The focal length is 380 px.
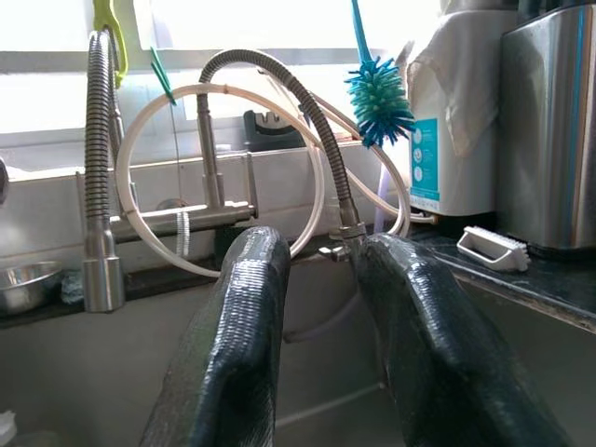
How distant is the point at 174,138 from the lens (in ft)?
1.469

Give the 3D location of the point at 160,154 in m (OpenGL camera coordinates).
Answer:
(-0.171, 0.081, -0.448)

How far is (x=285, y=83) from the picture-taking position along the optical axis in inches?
14.15

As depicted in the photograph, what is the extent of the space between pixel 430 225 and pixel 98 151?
41.2cm

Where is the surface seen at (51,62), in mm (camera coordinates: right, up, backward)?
(-277, 174, -407)

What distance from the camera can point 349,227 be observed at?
35.0 centimetres

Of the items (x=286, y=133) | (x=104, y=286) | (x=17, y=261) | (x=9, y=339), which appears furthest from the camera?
(x=286, y=133)

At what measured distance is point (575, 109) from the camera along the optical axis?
1.114 feet

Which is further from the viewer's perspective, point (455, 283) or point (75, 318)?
point (75, 318)

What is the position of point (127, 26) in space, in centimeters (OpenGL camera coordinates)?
(-19.5, 21.7, -41.2)

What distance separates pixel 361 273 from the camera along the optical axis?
0.341 feet

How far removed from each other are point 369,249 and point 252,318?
0.148 feet

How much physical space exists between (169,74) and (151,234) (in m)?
0.207

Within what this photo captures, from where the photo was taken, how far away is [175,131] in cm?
44.7

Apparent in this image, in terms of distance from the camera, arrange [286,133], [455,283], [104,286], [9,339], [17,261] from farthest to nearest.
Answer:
[286,133] > [17,261] > [9,339] > [104,286] > [455,283]

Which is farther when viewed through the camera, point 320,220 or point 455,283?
point 320,220

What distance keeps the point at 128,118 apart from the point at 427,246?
0.370m

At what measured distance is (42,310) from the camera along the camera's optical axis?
0.367m

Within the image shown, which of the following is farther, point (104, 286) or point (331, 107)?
point (331, 107)

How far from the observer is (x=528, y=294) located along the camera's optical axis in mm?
303

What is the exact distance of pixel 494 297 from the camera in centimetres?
33.0

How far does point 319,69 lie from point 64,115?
34.5 centimetres

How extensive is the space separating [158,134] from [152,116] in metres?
0.021
